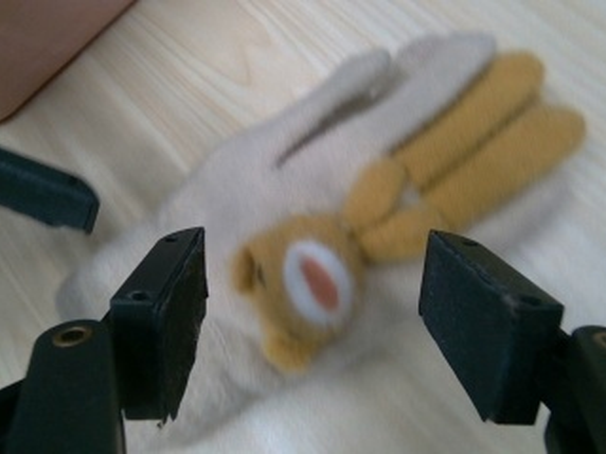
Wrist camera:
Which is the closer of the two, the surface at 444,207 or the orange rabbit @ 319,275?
The orange rabbit @ 319,275

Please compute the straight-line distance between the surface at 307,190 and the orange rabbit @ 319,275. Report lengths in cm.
3.8 cm

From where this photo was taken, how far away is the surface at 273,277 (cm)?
12.2 cm

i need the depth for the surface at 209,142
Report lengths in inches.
7.7 in

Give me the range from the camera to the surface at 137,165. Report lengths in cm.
20.0 cm

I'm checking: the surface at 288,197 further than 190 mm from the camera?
No

